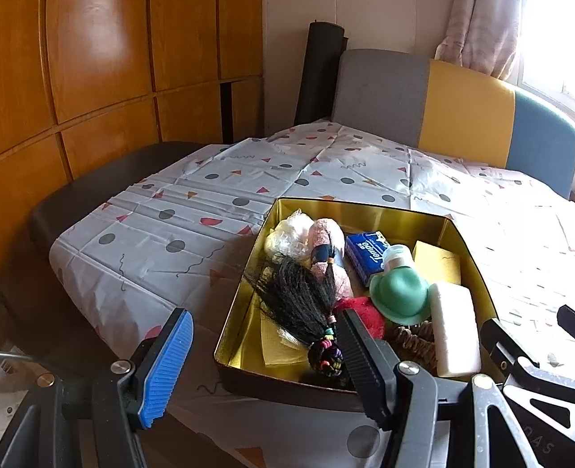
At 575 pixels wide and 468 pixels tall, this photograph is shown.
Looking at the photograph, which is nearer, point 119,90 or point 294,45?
point 119,90

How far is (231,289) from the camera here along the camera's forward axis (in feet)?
1.040

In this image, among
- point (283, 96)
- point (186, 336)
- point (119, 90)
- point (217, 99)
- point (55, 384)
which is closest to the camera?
point (55, 384)

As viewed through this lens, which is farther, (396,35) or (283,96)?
(283,96)

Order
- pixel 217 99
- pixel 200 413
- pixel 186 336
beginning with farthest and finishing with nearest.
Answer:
pixel 217 99 → pixel 200 413 → pixel 186 336

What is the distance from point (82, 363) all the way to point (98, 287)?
1.796 ft

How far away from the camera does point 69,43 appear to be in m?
0.438

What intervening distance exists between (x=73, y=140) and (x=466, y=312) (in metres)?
0.951

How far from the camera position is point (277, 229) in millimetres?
356

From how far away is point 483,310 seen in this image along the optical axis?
0.808ft

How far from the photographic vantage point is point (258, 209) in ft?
1.535

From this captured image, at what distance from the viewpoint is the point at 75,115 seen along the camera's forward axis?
1.854 feet

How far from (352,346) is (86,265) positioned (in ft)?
1.335

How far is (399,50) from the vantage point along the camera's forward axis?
3.306 feet

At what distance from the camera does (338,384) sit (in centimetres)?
22.2

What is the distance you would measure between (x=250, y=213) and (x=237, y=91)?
100.5 centimetres

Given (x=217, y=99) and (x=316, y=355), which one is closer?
(x=316, y=355)

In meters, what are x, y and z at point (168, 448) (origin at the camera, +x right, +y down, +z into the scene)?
(-0.292, 0.554, 0.495)

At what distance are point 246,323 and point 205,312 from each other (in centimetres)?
4.9

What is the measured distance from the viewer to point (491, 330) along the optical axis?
0.124 meters

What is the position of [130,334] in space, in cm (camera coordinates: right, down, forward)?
(-17.3, 11.3, 25.6)

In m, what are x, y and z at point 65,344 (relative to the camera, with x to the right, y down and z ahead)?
(-0.706, 0.357, 0.614)

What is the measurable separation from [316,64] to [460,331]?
1205 mm
